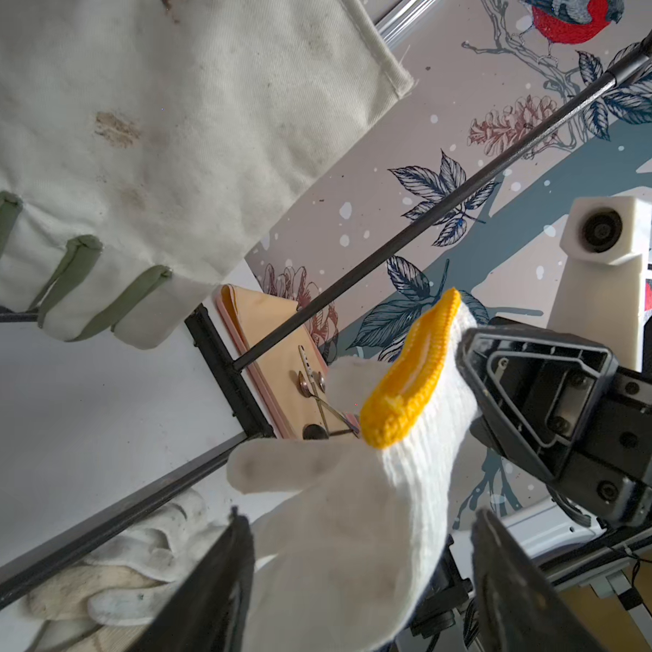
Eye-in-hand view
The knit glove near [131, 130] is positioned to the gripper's left.
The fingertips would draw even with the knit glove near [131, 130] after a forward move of 131 millimeters.
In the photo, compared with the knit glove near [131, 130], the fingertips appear lower.
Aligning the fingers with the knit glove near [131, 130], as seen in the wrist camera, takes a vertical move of 84 millimeters up.
